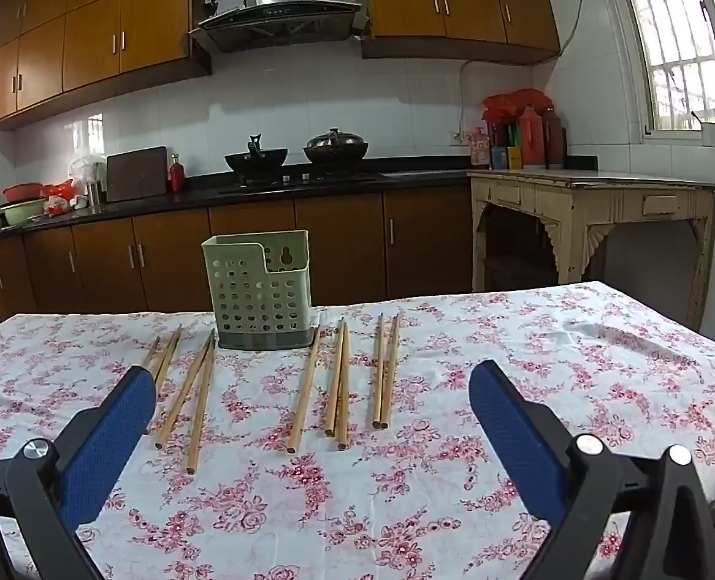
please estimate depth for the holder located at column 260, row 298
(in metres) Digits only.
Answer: 0.45
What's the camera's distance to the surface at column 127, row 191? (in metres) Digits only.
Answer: 1.85
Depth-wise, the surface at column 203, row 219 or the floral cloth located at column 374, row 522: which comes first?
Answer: floral cloth located at column 374, row 522
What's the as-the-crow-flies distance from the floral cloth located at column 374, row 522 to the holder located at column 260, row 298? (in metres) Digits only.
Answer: 0.30
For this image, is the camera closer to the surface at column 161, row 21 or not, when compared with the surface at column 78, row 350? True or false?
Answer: false
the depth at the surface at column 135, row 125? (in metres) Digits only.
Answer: 1.82
